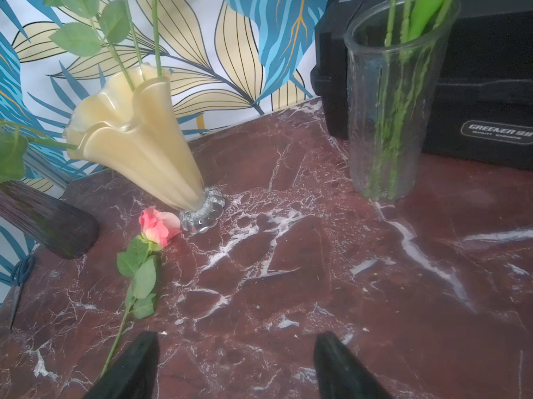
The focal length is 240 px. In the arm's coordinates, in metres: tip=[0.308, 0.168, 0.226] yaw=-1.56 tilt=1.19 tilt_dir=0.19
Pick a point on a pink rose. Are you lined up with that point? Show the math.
Pink rose: pixel (161, 224)
Going straight down, the gripper lands at: (315, 389)
Error right in the image ≈ -0.207 m
Error up in the image ≈ 0.214 m
Image right, in the arm's axes = (cos(yaw), sin(yaw)) = (cos(-1.56), sin(-1.56)) = (0.011, -1.000)
Image up, in the arm's axes = (-sin(yaw), cos(yaw)) = (1.000, 0.011)
Move = error right × image right + error up × image up = -0.207 × (0.011, -1.000) + 0.214 × (1.000, 0.011) = (0.212, 0.209) m
New position = tip + move = (0.308, 0.168) + (0.212, 0.209) = (0.520, 0.377) m
Length of the move = √(0.212² + 0.209²) = 0.298 m
Lined up (within 0.02 m)? 0.298 ≥ 0.02, so no
